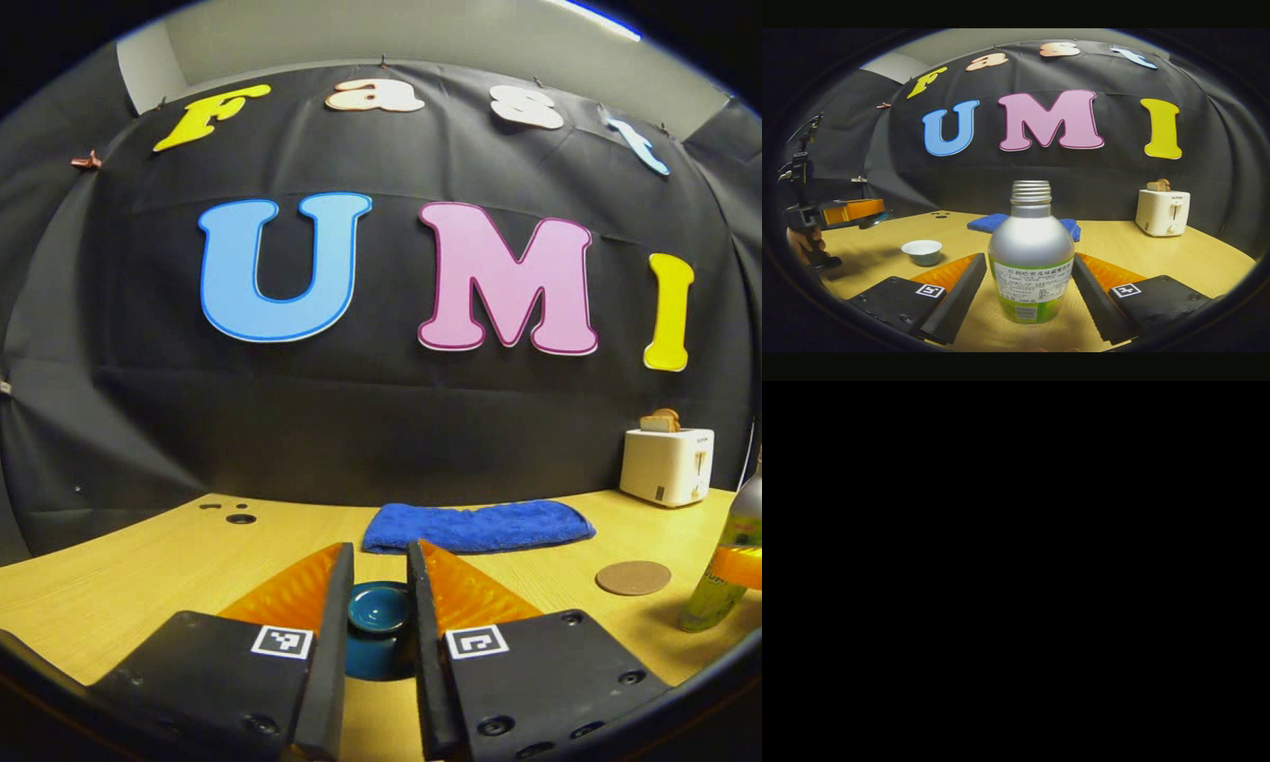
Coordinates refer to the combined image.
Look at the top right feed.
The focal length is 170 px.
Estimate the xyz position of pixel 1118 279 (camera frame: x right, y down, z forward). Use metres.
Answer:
(0.072, 0.073, 0.087)

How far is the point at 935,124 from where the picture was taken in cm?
65.2

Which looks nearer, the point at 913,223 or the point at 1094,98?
the point at 1094,98

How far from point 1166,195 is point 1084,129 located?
0.353 m

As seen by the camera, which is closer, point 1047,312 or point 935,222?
point 1047,312

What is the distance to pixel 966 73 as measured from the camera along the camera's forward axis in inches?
22.05

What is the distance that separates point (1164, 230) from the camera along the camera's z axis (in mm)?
311

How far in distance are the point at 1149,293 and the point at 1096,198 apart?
54.7 centimetres

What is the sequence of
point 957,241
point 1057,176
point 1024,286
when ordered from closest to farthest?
point 1024,286, point 957,241, point 1057,176

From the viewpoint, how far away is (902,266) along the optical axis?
258 mm

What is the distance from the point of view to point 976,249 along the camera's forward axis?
1.270 ft

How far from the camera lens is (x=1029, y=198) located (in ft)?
0.376

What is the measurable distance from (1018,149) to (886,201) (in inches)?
26.19

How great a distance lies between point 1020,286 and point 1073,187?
1.689ft

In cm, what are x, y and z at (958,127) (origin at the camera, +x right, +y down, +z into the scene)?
(-24.5, -29.6, 62.7)

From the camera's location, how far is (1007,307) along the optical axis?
0.406ft

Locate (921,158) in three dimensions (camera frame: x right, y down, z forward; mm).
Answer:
(-468, -178, 727)

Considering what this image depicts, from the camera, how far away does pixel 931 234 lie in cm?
48.3

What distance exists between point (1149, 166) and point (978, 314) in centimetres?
66.0

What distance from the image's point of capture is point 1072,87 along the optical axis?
0.477 m

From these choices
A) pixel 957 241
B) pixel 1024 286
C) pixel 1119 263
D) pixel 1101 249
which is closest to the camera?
pixel 1024 286

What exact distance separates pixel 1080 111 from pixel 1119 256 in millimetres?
517

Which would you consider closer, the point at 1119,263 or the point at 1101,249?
the point at 1119,263
